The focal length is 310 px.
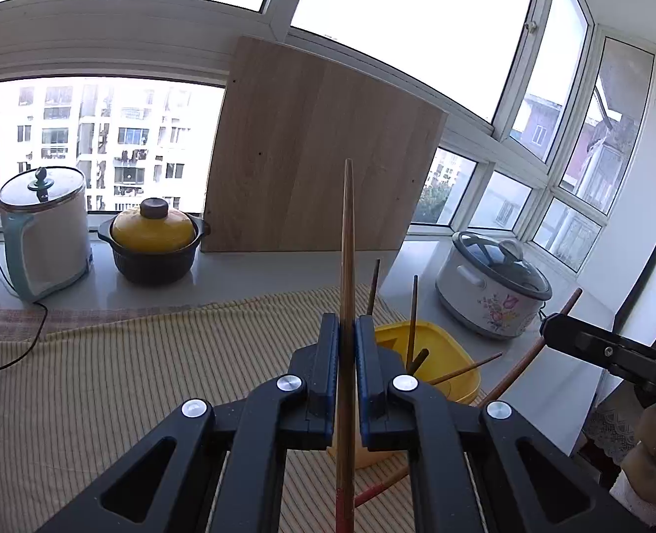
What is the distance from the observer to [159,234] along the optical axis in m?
0.416

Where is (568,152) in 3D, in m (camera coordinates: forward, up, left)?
(1.219, 0.614, -1.338)

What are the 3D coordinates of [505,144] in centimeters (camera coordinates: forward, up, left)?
(95.1, 45.8, -67.2)

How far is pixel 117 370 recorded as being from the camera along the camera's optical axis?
295 mm

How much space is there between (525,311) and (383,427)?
601mm

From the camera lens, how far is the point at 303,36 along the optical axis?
48.8 centimetres

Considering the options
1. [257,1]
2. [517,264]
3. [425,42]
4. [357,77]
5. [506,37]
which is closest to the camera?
[257,1]

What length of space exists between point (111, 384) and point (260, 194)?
425 mm

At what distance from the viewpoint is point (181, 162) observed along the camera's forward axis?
0.550 metres

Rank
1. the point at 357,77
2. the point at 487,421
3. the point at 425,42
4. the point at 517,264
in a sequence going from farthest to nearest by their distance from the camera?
the point at 425,42 → the point at 517,264 → the point at 357,77 → the point at 487,421

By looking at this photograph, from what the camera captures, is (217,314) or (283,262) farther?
(283,262)

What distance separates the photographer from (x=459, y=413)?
7.3 centimetres

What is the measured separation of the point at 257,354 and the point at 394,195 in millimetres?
526

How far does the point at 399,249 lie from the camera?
86.9 cm

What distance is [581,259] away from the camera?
126.8cm

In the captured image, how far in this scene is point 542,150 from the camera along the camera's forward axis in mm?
1218

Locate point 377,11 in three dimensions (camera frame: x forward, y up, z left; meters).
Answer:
(0.525, 0.598, -0.108)

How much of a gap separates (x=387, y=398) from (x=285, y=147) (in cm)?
53.5

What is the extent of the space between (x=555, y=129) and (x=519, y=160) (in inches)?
20.79

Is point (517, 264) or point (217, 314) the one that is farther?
point (517, 264)

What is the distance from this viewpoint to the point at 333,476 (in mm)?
280

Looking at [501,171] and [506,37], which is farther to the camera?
[501,171]

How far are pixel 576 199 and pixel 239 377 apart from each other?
1.807m
